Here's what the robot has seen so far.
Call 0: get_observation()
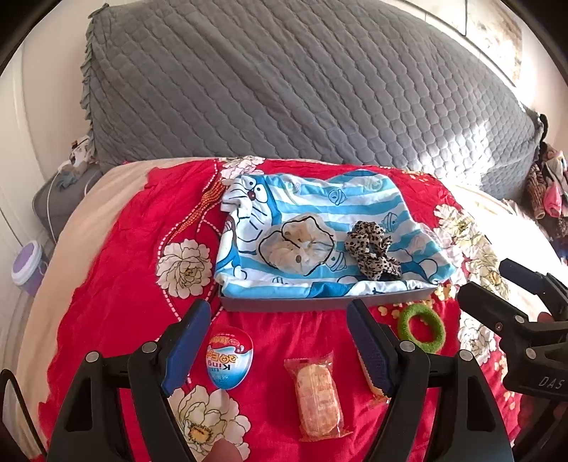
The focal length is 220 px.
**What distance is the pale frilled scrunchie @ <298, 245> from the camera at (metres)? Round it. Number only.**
0.28

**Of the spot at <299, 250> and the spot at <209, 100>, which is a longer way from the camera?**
spot at <209, 100>

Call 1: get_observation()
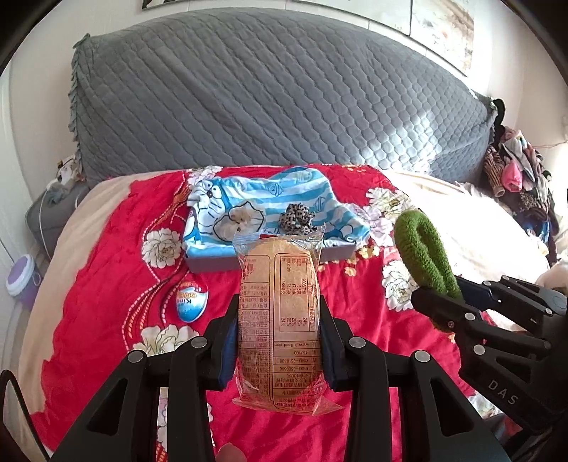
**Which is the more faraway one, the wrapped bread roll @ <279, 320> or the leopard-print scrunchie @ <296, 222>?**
leopard-print scrunchie

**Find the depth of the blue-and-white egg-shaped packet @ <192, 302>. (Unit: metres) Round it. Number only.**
0.28

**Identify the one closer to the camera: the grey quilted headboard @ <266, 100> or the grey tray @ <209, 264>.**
grey tray

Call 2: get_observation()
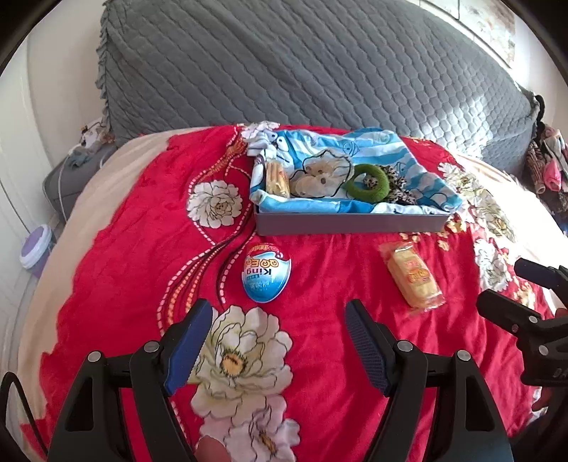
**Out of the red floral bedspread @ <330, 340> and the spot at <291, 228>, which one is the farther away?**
spot at <291, 228>

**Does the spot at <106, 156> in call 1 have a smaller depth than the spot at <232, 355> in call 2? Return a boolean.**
False

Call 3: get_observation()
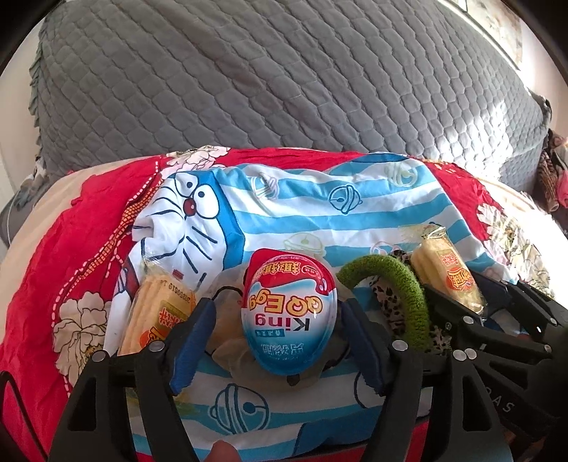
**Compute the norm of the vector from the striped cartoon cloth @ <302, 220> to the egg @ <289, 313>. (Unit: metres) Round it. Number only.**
0.14

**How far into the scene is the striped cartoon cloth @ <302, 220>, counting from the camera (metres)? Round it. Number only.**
0.22

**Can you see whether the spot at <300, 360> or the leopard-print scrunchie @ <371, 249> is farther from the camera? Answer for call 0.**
leopard-print scrunchie @ <371, 249>

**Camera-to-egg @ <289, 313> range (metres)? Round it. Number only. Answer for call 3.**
0.10

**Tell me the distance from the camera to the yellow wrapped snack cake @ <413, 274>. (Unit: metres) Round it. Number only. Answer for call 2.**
0.21

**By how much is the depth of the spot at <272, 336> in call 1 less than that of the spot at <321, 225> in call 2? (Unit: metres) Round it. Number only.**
0.19

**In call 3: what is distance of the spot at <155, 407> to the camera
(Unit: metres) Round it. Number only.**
0.04

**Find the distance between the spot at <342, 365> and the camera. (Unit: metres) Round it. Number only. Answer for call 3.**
0.13

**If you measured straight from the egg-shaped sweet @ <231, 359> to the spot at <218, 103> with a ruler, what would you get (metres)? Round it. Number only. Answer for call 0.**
0.56

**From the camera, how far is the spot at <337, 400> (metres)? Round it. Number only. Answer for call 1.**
0.21

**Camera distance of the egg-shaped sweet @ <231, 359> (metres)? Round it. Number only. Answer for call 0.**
0.19

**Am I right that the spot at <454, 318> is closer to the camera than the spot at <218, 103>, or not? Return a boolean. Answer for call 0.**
True

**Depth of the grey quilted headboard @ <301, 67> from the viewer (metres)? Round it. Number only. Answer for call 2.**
0.47

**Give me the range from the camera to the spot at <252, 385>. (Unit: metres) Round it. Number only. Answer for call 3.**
0.11

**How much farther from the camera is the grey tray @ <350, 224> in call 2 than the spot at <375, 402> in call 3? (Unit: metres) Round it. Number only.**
0.17

